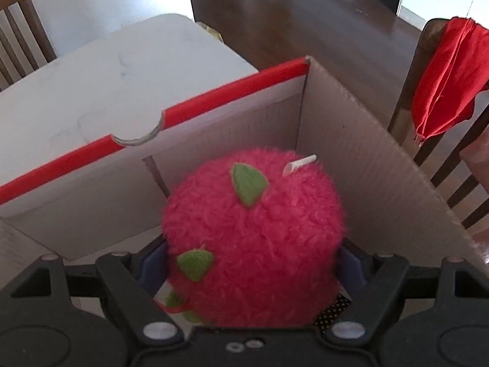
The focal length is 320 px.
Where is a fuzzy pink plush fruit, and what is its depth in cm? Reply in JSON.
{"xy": [253, 236], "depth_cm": 10.7}
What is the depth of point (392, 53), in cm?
142.4
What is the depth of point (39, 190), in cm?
12.6
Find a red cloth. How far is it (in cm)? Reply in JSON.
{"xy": [470, 53], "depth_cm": 31.6}
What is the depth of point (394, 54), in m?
1.420
